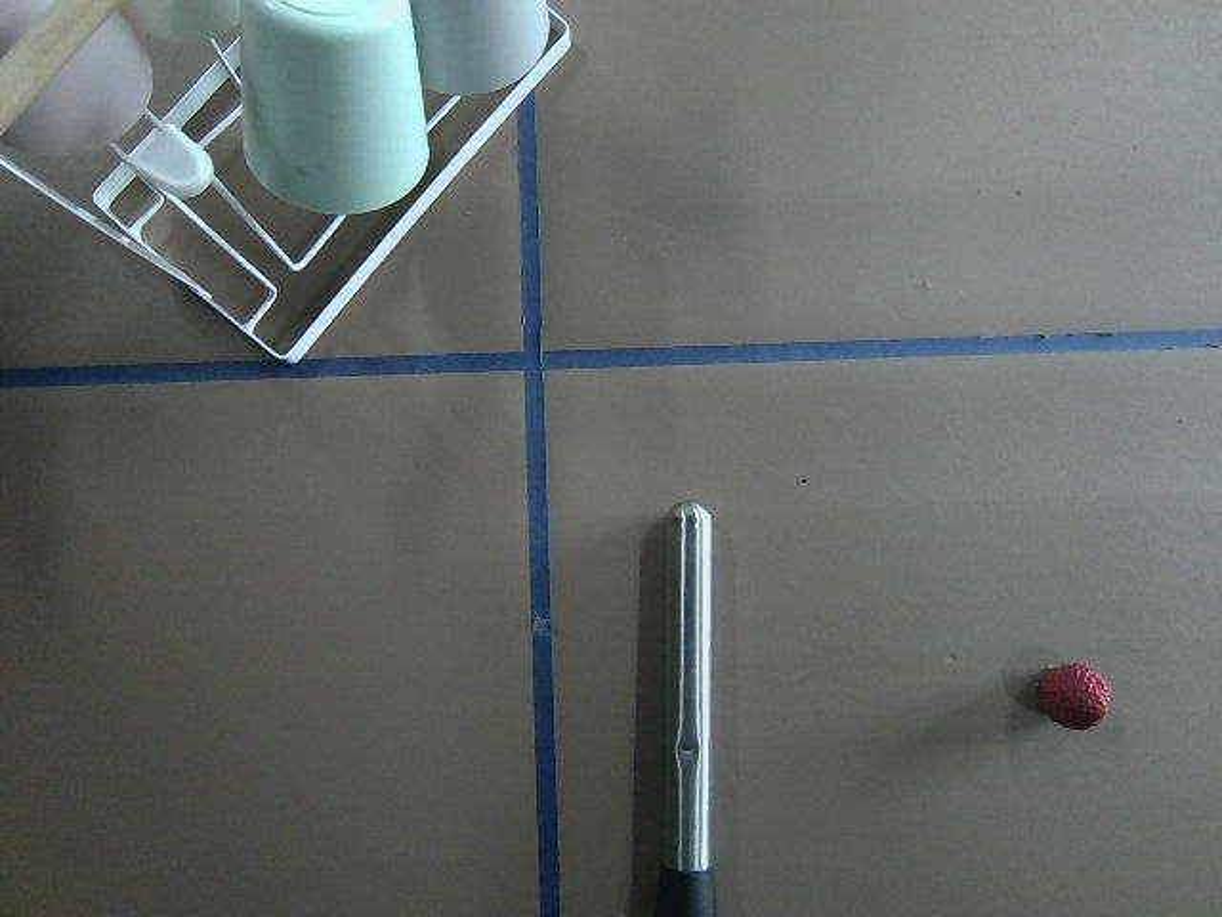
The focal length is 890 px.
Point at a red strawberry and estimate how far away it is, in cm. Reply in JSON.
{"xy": [1074, 694], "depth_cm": 42.0}
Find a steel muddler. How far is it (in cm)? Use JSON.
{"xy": [686, 705], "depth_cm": 42.3}
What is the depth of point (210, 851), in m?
0.430
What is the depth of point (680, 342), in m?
0.457
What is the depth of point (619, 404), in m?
0.453
